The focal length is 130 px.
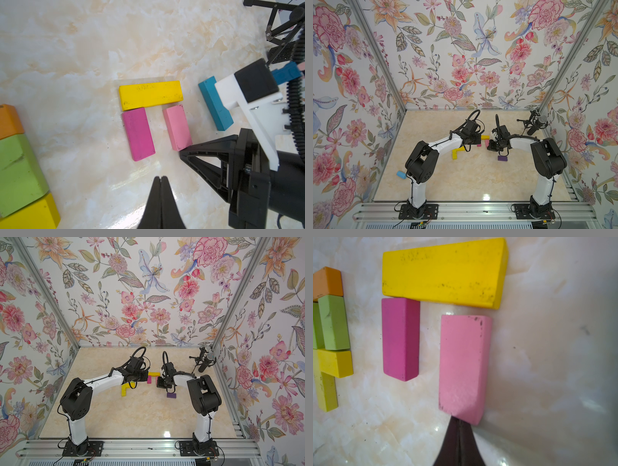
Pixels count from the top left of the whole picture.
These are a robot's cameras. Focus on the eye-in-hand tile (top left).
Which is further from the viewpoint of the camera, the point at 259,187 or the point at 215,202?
the point at 215,202

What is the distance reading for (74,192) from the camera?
150 mm

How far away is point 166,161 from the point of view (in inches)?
7.44

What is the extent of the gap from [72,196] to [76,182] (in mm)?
14

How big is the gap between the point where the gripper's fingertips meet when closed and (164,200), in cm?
2.5

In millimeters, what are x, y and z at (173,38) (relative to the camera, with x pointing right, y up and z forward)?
(36, 121, 213)

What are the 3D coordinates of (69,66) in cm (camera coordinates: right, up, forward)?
(-9.9, 5.4, 15.9)

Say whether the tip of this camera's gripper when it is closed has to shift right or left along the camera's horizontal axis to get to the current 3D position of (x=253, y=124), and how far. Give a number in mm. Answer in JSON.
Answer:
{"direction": "right", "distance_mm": 82}

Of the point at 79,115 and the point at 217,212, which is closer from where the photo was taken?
the point at 79,115

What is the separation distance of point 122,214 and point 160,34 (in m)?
0.245

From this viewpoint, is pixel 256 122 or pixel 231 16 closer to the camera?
pixel 256 122

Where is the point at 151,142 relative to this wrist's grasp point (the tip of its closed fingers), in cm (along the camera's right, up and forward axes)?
(-0.8, 1.4, 7.3)

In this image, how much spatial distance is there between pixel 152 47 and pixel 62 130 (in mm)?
160

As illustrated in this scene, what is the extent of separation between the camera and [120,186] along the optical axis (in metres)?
0.166

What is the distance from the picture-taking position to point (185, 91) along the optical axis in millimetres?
212

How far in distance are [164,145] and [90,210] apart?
11.2 cm

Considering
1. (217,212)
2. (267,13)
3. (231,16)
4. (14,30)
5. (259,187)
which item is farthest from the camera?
(267,13)

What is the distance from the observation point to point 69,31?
0.163 meters

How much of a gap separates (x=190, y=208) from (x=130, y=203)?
95 mm

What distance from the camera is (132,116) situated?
164 mm

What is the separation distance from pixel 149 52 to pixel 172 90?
2.59 inches

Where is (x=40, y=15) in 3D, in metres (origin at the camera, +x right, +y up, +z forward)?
(-0.128, 0.107, 0.154)

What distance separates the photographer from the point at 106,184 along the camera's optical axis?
0.527ft

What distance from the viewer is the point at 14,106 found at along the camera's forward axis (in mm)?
139

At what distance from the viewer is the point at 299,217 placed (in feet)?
0.317

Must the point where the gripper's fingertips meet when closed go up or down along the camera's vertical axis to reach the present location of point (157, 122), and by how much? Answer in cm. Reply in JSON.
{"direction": "up", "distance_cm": 3.8}

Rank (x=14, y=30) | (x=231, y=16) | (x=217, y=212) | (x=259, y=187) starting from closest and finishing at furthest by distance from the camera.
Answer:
(x=259, y=187) < (x=14, y=30) < (x=217, y=212) < (x=231, y=16)
